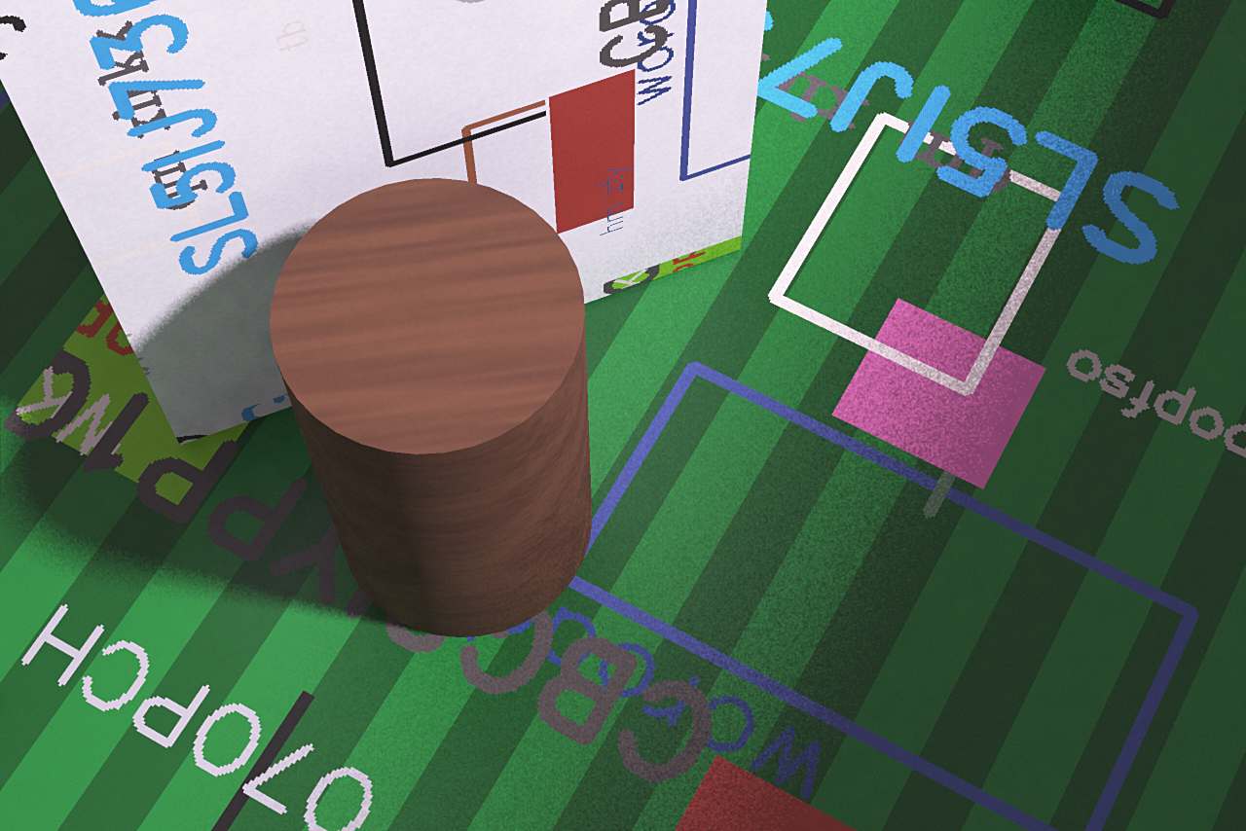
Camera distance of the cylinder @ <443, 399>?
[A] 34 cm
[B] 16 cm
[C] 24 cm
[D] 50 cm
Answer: C
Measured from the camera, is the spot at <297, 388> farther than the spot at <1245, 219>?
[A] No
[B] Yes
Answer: A
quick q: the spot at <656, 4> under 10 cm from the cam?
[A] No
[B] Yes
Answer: A
